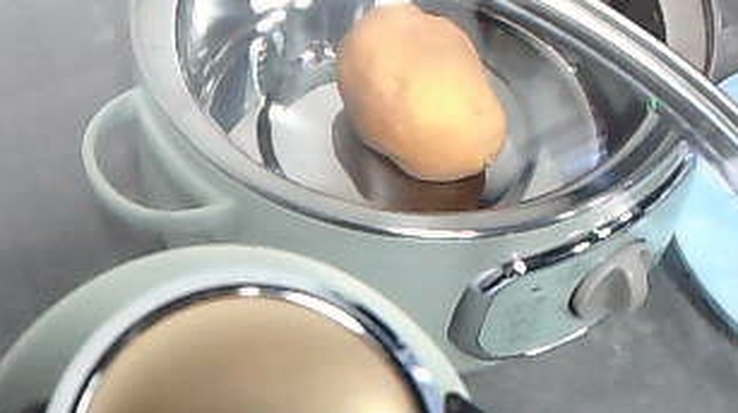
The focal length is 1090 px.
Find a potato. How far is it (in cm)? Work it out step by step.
Location: (412, 80)
Edge pixels: (375, 8), (460, 178)
Size in pixels = √((460 − 375)² + (178 − 8)²) = 190 px
Actual size ≈ 8.5 cm
Depth = focal length × actual size / size in pixels = 1090 × 8.5 / 190 = 48.8 cm
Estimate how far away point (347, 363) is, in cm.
11.1
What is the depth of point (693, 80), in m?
0.17
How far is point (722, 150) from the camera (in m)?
0.17
